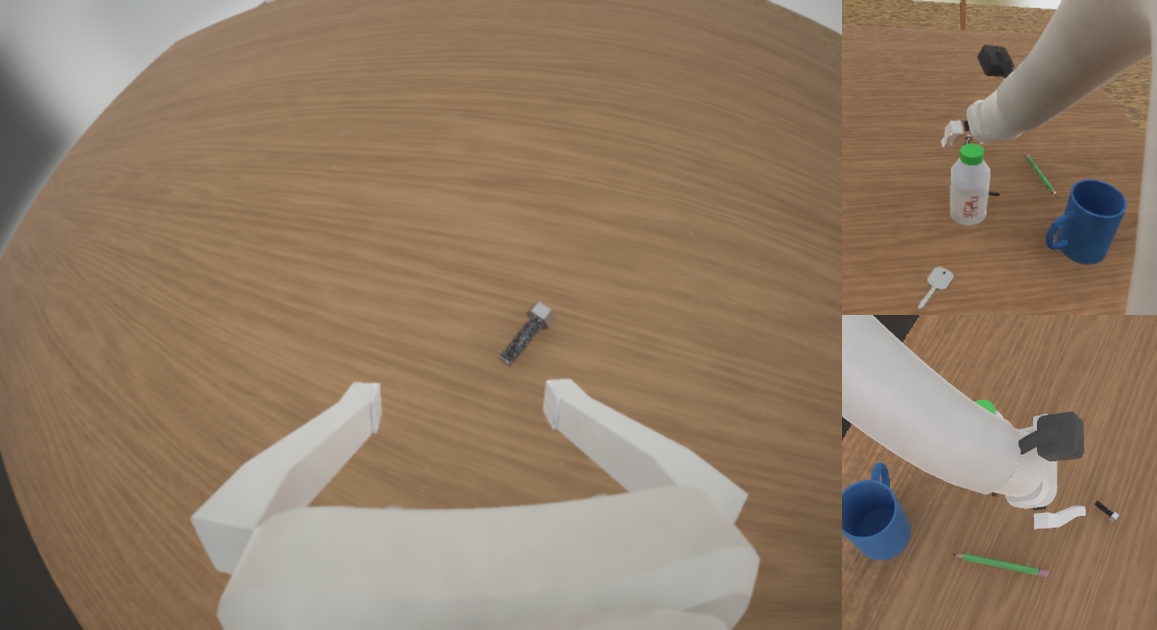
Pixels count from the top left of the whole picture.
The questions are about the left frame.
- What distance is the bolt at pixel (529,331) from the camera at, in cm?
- 17.5 cm
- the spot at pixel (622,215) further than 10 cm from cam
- yes
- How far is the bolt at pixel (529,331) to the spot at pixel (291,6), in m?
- 0.851 m
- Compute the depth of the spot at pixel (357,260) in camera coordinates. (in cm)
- 23.1 cm
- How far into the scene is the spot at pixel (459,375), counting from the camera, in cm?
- 18.5 cm
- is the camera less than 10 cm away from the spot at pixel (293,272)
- no
